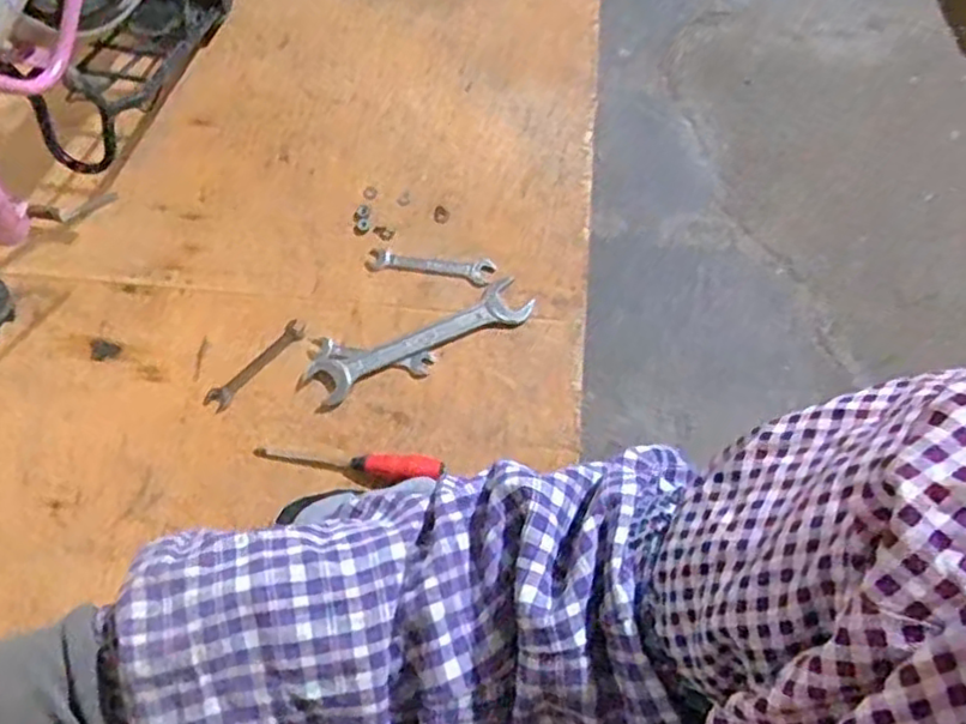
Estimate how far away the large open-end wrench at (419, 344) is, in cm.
94.0
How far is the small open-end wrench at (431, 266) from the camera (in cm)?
96.6
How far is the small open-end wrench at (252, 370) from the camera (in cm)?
92.9
